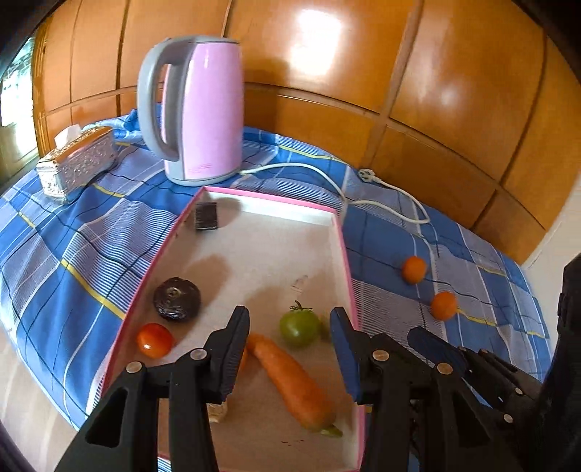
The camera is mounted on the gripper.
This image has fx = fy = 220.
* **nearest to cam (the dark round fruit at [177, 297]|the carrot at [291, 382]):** the carrot
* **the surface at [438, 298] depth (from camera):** 24.1 cm
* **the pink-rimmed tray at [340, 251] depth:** 24.6 cm
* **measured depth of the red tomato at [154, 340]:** 13.8 cm
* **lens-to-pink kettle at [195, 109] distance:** 24.2 cm
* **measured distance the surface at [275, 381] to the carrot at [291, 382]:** 1.2 cm
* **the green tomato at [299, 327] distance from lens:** 17.0 cm
